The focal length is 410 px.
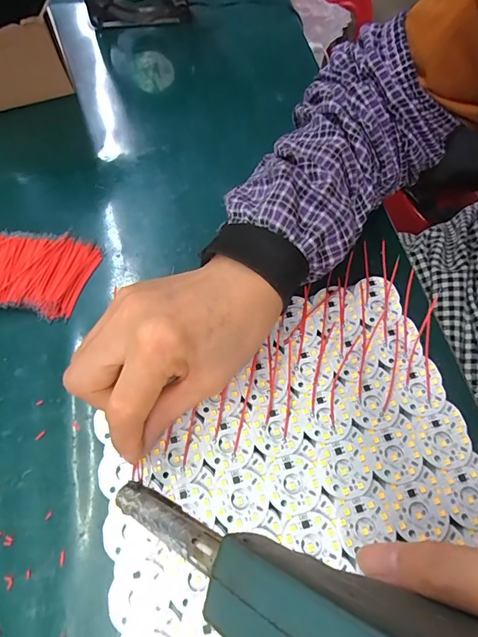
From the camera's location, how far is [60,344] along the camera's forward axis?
308mm

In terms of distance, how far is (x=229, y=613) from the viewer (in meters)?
0.136

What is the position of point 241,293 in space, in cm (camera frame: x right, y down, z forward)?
(0.1, -1.4, 22.5)

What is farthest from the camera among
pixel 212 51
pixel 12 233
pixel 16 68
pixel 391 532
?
pixel 212 51

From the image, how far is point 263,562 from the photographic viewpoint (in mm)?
134

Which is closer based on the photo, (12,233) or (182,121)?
(12,233)

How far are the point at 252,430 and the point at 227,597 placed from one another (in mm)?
121

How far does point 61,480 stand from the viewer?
0.267m

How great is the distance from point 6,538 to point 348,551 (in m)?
0.198

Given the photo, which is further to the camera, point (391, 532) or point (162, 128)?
point (162, 128)

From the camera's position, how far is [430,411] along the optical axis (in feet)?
0.849

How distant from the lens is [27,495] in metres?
0.263

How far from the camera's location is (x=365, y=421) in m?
0.257

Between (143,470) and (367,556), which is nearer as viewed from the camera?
(367,556)

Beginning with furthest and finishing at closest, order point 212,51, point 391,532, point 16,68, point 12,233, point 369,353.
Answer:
point 212,51, point 16,68, point 12,233, point 369,353, point 391,532

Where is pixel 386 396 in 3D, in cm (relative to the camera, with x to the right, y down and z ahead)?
(9.2, 4.8, 26.3)

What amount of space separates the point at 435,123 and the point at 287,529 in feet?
0.963

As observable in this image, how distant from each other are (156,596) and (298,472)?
0.097 metres

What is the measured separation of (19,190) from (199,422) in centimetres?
28.1

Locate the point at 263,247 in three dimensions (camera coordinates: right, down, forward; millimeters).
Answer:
(14, -42, 240)

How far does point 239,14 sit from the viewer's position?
0.487m

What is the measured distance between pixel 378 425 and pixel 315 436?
39 millimetres

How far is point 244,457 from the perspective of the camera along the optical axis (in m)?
0.250
